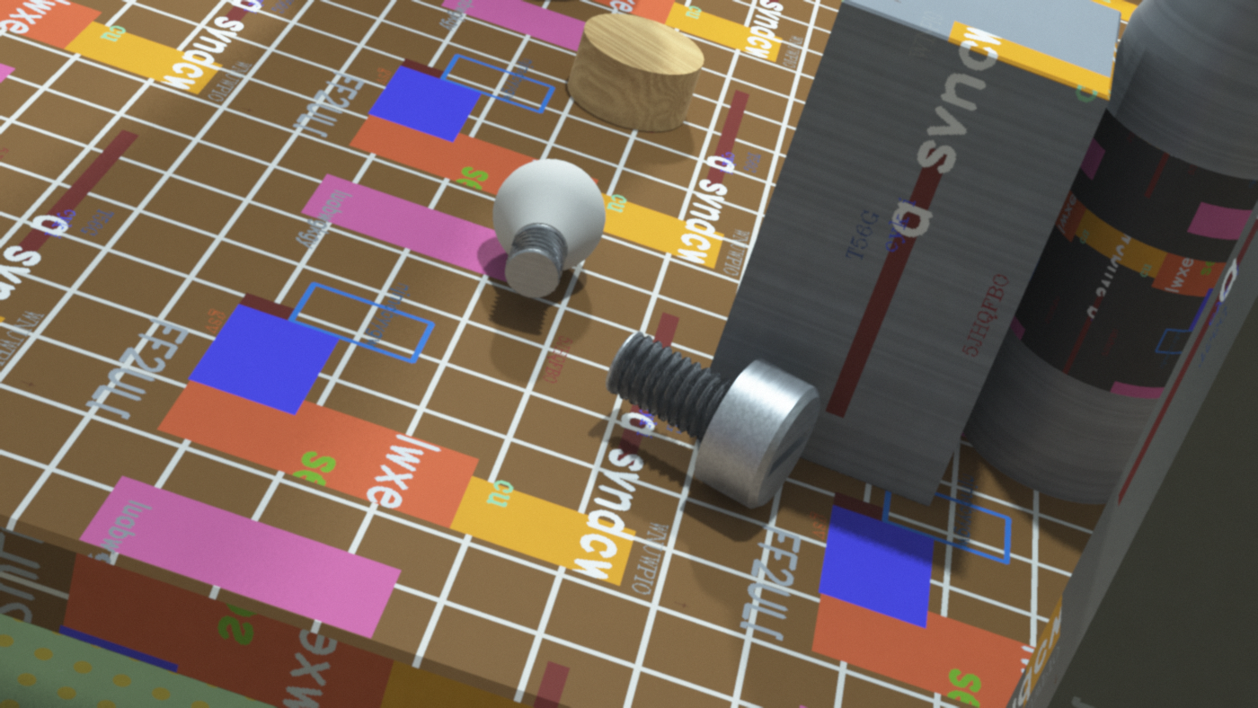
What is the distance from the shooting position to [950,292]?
60.3 cm

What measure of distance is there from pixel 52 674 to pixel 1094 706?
1040 millimetres

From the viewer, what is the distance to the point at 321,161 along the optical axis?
0.706 m

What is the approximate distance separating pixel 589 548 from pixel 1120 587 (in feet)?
0.478

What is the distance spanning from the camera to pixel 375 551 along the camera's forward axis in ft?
1.809

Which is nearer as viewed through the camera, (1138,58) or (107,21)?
(1138,58)

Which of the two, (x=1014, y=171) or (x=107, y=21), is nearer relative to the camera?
(x=1014, y=171)

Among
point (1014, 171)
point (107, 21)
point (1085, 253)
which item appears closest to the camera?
point (1014, 171)

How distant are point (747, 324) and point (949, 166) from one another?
0.076 m

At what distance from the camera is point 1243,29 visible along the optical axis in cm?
58.6

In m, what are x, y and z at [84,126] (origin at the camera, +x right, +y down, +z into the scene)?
(-0.169, -0.071, 0.683)

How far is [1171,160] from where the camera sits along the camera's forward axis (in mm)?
603

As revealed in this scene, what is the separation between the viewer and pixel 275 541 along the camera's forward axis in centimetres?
54.4

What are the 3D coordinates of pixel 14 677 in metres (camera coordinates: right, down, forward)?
(-0.395, 0.208, 1.415)

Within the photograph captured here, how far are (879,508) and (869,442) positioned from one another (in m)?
0.019

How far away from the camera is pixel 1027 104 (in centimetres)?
57.2

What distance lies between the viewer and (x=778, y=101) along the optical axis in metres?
0.841
